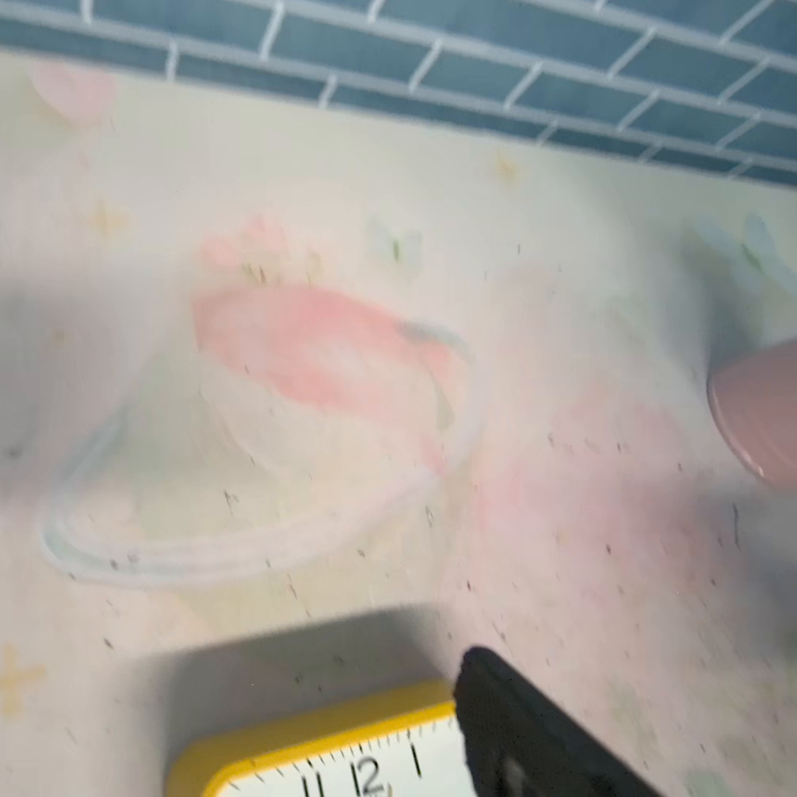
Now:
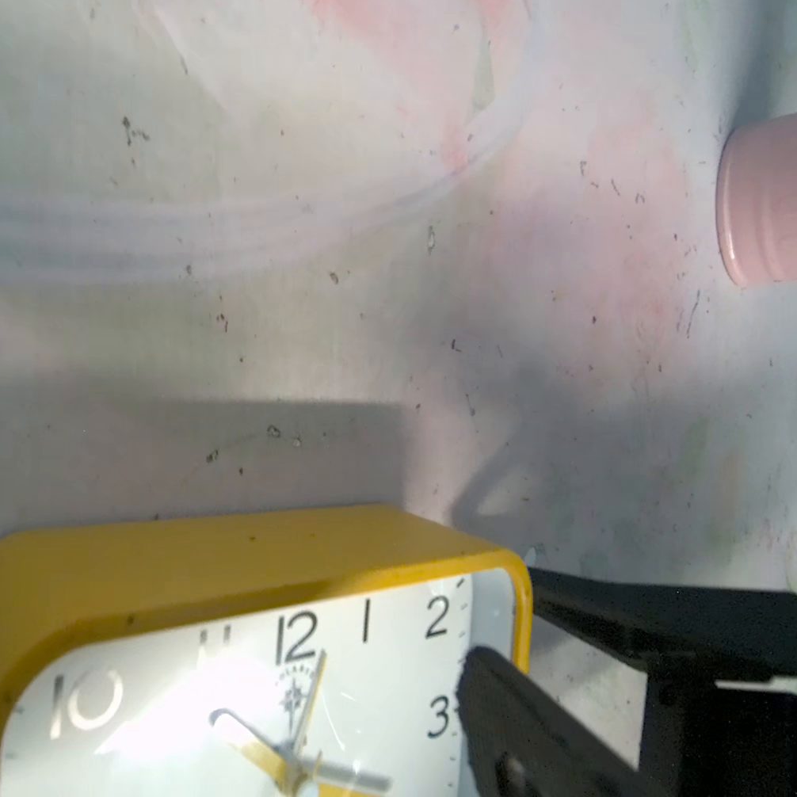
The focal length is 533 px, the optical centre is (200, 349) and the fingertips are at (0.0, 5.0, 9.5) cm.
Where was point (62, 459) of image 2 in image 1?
[211, 682]
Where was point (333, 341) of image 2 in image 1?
[369, 594]
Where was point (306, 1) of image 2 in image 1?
[313, 407]
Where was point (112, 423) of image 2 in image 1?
[236, 659]
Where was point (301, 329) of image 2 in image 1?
[345, 589]
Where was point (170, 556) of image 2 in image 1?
[273, 732]
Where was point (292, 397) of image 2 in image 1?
[347, 635]
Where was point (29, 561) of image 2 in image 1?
[203, 750]
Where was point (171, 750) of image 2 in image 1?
out of view
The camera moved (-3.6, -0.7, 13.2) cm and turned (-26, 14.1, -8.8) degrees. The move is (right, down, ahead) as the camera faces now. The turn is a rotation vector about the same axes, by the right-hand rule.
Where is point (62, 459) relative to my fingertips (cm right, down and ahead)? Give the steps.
In image 1: (211, 682)
Lens distortion: small, but non-square pixels can throw off triangulation
Depth ≈ 12.1 cm
Right of the camera ≈ -3.1 cm
Down from the camera ≈ 2.3 cm
Offset = (right, down, depth) − fingertips = (-3.1, 2.3, 12.1) − (0.0, 5.0, 9.5) = (-3.1, -2.7, 2.6) cm
Between the fingers? no
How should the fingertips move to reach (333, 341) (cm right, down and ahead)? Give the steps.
In image 1: (369, 594)
Lens distortion: small
Corrected for the turn = (369, 594) rotated by (26, -14.1, 8.8) degrees = (205, 343)
Disparity in x = 205 − 333 = -128 px
Pixels from centre = 205 − 200 = 5 px
Depth = (focal length × move right − pixels from centre × move ahead) / disparity = (533 × (-3.6) − 5 × 13.2) / (-128) = (-1918.8 − 66) / (-128) = -1984.8 / (-128) = 15.5 cm
Right of the camera = (x − centre x) × depth / focal length = (333 − 200) × 15.5 / 533 = 3.9 cm
Down from the camera = (y − centre y) × depth / focal length = (341 − 349) × 15.5 / 533 = -0.2 cm
Offset = (right, down, depth) − fingertips = (3.9, -0.2, 15.5) − (0.0, 5.0, 9.5) = (3.9, -5.2, 6.0) cm
Between the fingers? no
